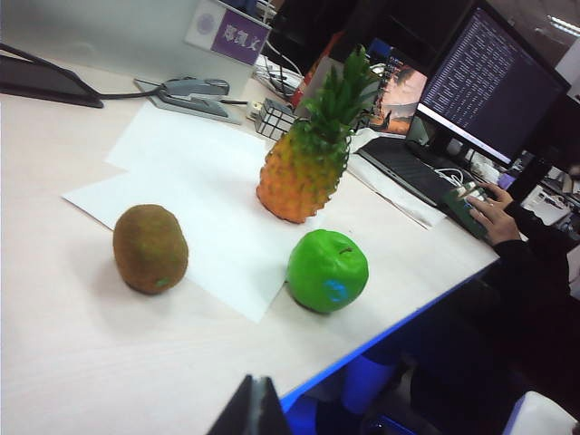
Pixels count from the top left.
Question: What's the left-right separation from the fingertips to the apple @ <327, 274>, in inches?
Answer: Should be 1.4 inches to the right.

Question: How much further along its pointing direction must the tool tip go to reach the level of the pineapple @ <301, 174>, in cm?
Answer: 40.3 centimeters along the approach axis.

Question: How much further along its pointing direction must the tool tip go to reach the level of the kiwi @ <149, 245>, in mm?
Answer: 189 millimeters along the approach axis.

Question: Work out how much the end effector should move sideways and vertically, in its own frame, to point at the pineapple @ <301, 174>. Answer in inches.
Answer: It's 0.4 inches to the right and 4.6 inches down.

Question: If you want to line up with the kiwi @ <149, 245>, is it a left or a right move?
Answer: Confirmed: left.

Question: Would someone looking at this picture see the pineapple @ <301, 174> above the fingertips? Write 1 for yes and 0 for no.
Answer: 1.

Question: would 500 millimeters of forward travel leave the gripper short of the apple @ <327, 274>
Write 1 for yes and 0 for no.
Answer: 0

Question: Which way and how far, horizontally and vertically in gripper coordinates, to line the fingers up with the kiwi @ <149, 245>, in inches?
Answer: In the tool frame, pointing the fingers straight at the kiwi @ <149, 245> calls for a shift of 4.0 inches to the left and 3.3 inches down.

